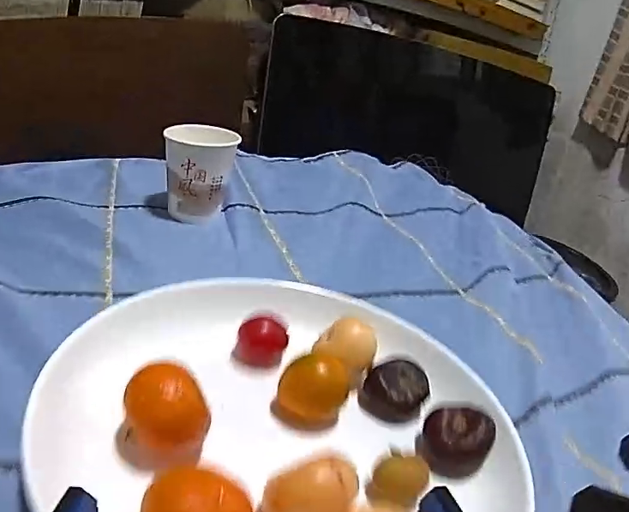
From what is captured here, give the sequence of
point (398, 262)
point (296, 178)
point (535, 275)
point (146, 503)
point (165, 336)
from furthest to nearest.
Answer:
1. point (296, 178)
2. point (535, 275)
3. point (398, 262)
4. point (165, 336)
5. point (146, 503)

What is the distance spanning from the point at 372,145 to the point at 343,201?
2.858 feet

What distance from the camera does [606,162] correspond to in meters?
1.531

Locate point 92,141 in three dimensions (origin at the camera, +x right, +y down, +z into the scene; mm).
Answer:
(-530, -301, 1199)

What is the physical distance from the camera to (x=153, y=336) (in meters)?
0.295

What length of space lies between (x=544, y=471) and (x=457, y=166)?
1.398 m

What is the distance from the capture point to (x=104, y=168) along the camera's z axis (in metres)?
0.574

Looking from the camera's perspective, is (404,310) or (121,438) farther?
(404,310)

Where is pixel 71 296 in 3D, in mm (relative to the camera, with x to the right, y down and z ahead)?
(-174, 24, 351)

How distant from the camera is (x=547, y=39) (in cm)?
167.9

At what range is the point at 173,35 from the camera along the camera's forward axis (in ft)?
3.918

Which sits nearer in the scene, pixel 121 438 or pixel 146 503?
pixel 146 503

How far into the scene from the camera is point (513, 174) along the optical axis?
1706mm

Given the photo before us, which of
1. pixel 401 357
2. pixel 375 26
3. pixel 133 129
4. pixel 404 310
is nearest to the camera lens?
pixel 401 357

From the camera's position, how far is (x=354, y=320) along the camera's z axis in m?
0.316

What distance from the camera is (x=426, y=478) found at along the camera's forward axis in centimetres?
23.7

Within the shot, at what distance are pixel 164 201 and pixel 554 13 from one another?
1743 mm

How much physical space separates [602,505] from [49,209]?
49.1 cm

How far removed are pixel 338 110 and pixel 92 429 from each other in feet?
4.060

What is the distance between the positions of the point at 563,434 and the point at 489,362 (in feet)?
0.268

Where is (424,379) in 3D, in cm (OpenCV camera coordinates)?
(6.7, 7.2, 30.5)

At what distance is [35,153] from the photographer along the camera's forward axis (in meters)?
1.141

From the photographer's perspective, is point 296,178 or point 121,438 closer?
point 121,438
